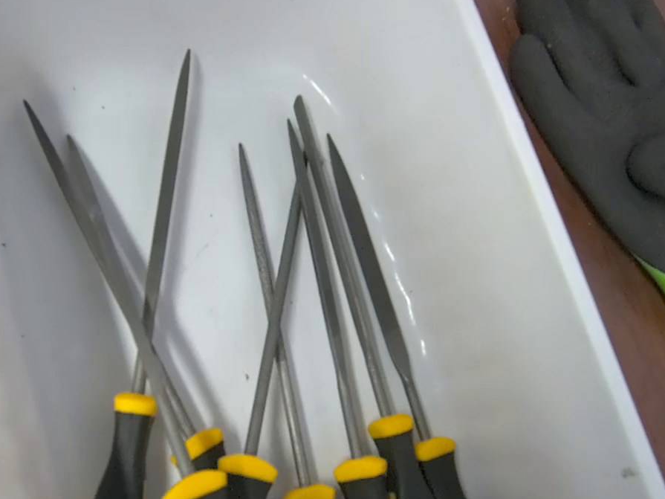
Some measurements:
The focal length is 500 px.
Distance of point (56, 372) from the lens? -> 144 millimeters
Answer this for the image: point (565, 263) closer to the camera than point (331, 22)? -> yes
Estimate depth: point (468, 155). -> 162 millimeters
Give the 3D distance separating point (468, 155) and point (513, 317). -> 47 millimeters
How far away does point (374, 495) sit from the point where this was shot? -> 154 millimeters
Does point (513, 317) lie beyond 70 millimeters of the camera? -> yes
